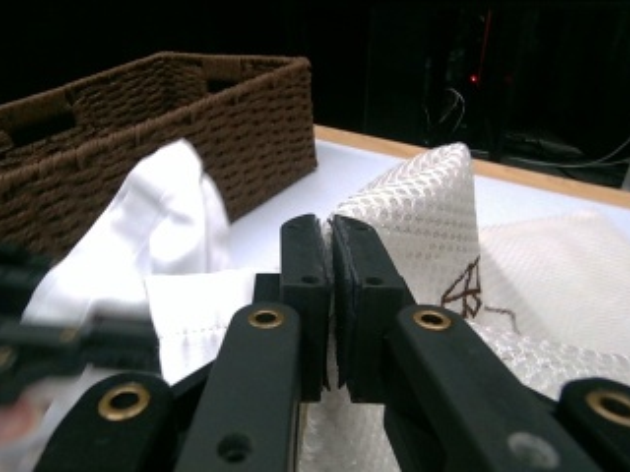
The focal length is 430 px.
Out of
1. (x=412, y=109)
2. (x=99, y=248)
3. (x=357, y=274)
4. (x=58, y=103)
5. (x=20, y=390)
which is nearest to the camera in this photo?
(x=357, y=274)

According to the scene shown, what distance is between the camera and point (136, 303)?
6.24 inches

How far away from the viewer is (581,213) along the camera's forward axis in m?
0.384

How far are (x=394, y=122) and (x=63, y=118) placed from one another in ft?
4.326

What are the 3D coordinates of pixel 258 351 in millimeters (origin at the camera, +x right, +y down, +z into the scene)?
(-8, 17, 63)

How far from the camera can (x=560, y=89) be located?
1.789 metres

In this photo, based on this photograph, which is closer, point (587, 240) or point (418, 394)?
point (418, 394)

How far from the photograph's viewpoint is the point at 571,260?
1.076ft

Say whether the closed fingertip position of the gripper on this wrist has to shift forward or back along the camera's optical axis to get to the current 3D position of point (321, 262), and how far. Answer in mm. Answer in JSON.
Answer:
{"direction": "back", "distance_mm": 24}

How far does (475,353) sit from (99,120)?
58.6 cm

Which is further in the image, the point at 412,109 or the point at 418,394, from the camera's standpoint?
the point at 412,109

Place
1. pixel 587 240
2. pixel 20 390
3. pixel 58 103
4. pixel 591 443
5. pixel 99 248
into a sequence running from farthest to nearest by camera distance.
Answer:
pixel 58 103 > pixel 587 240 > pixel 99 248 > pixel 20 390 > pixel 591 443

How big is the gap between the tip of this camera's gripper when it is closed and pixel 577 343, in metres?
0.226

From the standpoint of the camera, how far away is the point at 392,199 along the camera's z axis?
6.65 inches

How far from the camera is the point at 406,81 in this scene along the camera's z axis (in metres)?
1.574

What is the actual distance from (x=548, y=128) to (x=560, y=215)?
68.37 inches

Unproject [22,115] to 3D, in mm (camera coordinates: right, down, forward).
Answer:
(-337, -140, 468)

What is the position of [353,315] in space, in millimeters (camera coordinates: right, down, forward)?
(7, 15, 80)

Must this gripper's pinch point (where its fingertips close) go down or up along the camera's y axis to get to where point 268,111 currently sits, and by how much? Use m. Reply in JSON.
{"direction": "up", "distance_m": 0.128}

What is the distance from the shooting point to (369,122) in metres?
1.576

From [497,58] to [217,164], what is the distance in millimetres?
1699

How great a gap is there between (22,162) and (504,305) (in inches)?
20.66

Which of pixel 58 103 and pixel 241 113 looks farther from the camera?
pixel 58 103

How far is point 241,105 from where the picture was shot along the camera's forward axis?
0.385m

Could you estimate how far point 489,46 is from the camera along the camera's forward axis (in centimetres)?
173.3

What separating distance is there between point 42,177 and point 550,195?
426 millimetres

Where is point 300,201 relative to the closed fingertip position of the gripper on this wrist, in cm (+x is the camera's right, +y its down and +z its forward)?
(-1.7, -4.2, 32.9)
